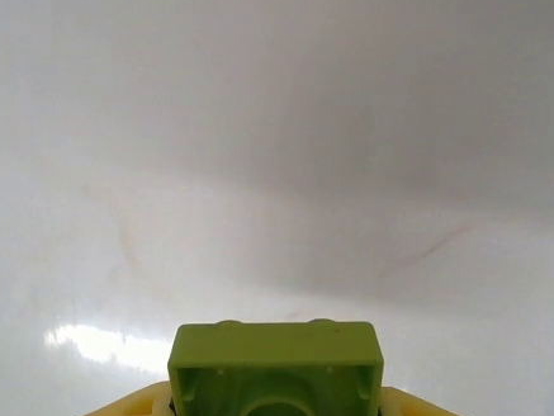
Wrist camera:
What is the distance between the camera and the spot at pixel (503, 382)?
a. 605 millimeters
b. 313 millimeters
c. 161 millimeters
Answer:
c. 161 millimeters
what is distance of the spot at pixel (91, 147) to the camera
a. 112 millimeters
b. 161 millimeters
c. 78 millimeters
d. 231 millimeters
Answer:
b. 161 millimeters
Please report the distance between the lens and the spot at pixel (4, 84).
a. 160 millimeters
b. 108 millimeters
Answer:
a. 160 millimeters
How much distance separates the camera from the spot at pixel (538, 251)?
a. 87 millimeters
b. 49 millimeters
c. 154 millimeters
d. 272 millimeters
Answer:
c. 154 millimeters
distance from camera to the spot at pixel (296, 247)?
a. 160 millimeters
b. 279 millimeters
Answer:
a. 160 millimeters
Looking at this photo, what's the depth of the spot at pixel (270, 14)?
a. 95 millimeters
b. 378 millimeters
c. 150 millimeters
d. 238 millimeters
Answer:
c. 150 millimeters
